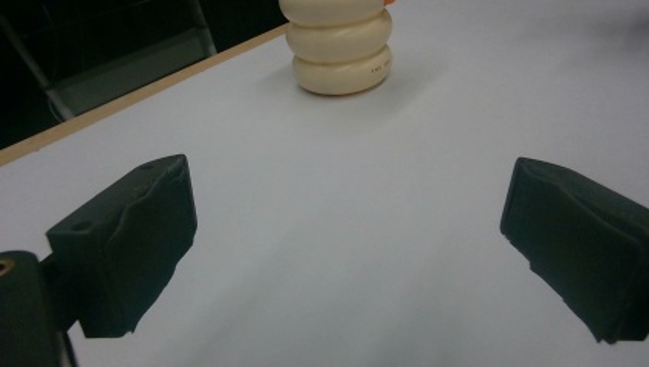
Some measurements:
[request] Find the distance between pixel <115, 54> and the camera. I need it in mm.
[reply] ~1496 millimetres
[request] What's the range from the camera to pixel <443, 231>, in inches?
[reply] ~7.4 inches
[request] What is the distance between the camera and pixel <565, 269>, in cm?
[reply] ~7.1 centimetres
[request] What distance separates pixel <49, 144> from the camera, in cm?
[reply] ~36.7 centimetres
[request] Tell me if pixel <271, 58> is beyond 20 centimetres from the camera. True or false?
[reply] true
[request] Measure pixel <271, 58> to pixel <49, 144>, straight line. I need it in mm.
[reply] ~277 millimetres
